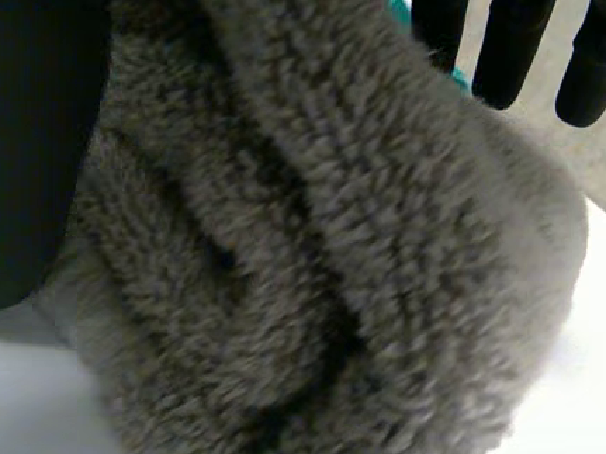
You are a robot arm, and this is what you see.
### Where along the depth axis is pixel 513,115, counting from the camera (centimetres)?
Estimated at 78.3 centimetres.

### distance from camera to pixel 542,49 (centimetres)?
It's 76.1 centimetres away.

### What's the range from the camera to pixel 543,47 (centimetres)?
Pixel 543,47 sits about 75.9 centimetres away.

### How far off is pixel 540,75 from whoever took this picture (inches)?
It's roughly 29.9 inches from the lens.

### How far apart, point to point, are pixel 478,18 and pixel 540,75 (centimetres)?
I'd say 15.3 centimetres.

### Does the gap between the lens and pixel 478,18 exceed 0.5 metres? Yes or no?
yes

